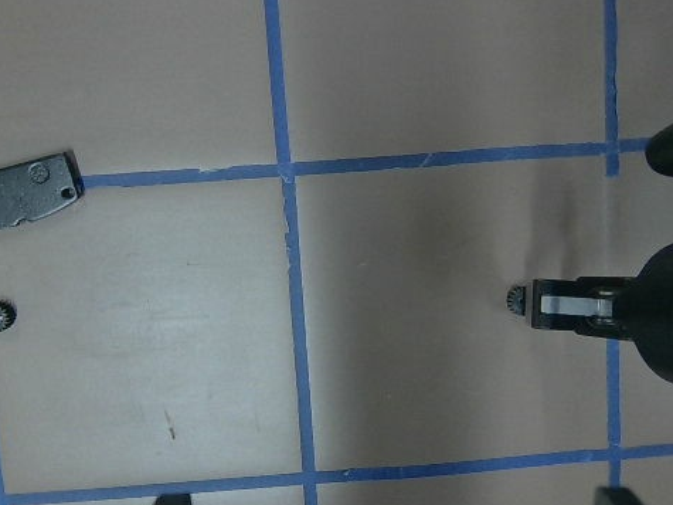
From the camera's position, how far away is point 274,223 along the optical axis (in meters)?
0.49

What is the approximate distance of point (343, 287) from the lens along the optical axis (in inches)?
19.43

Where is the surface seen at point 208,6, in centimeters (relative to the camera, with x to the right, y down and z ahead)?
(-9.0, -17.4, 46.9)

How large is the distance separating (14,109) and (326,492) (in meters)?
0.37

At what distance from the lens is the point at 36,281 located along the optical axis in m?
0.49

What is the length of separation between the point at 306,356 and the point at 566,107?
0.874 feet

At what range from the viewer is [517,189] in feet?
1.60

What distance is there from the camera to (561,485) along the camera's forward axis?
51.5 cm

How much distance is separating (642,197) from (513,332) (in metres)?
0.14

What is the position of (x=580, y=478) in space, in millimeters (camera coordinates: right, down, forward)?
(193, 179, 515)

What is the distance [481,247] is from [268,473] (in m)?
0.24

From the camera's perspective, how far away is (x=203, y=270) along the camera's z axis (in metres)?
0.49

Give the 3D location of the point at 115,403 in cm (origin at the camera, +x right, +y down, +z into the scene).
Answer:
(-16.8, 11.5, 49.8)

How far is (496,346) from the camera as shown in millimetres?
502

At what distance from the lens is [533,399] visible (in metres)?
0.51

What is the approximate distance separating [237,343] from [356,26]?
0.25 meters

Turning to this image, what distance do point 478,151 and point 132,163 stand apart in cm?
25.3

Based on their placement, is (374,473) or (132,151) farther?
(374,473)

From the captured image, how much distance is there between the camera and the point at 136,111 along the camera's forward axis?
476mm
